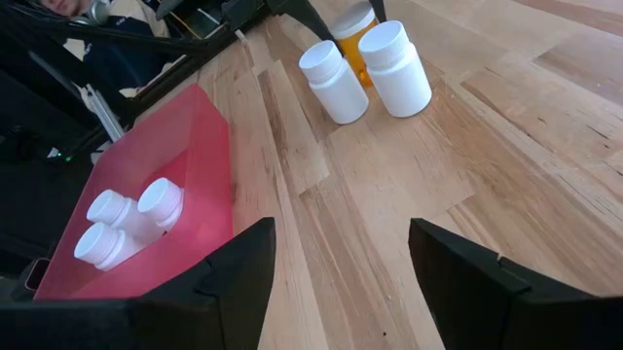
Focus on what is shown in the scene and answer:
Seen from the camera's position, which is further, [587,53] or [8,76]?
[8,76]

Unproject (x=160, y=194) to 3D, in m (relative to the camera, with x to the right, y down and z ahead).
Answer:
(-0.135, 0.017, 0.268)

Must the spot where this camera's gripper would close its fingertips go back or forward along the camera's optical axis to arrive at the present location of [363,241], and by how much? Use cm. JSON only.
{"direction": "forward", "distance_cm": 11.4}

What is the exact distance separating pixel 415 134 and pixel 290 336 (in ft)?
0.583

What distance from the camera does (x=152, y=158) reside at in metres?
0.459

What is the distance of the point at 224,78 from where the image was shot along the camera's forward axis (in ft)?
1.845

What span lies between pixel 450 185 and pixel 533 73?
109 millimetres

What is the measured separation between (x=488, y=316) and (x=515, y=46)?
0.265 meters

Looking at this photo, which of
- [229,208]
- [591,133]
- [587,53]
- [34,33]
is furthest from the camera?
[34,33]

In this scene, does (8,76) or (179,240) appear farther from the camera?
(8,76)

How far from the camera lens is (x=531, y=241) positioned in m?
0.169

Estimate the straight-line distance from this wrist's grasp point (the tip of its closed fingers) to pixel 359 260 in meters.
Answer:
0.116

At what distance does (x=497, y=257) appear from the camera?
0.075 m

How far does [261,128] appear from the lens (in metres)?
0.390

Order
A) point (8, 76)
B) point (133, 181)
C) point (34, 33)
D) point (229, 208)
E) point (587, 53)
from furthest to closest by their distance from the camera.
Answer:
point (8, 76)
point (34, 33)
point (133, 181)
point (229, 208)
point (587, 53)

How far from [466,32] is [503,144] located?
0.471 ft

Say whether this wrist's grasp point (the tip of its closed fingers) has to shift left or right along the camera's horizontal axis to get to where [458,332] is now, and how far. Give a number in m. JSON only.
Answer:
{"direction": "right", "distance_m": 0.024}

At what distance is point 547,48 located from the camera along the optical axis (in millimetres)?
236

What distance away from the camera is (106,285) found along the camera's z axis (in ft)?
0.851

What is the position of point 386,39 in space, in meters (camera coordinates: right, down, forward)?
(0.050, -0.098, 0.227)

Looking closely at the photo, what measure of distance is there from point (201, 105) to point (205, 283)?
1.148ft

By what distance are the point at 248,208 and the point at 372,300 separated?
161 millimetres

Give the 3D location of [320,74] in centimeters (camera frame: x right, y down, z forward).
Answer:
(0.3, -8.6, 26.9)

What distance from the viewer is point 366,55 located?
0.236 meters

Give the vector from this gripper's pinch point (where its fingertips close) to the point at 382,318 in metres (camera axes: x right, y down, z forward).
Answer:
(0.028, 0.067, 0.077)

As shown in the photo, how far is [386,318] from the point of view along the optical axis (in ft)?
0.607
